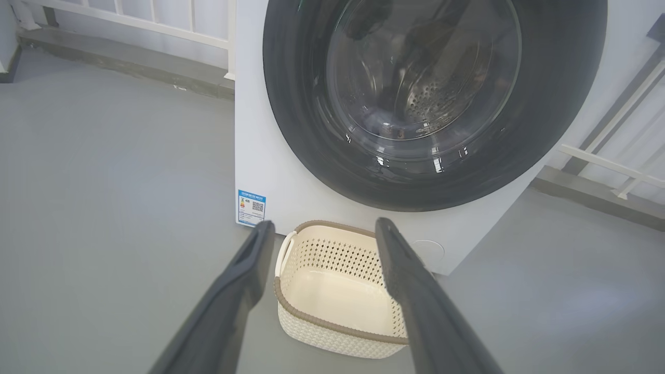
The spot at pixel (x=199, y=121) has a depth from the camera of 1.005 metres.
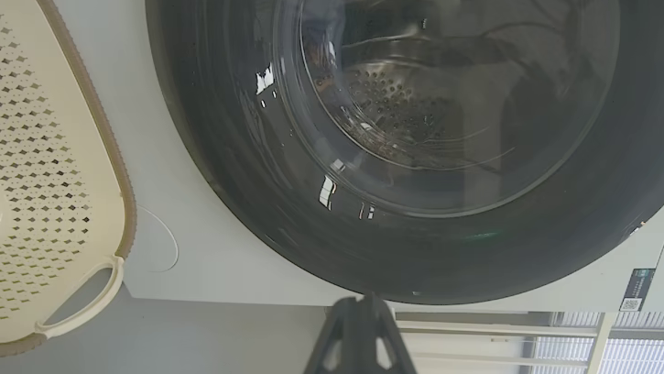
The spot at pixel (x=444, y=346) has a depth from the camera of 1.745 metres.
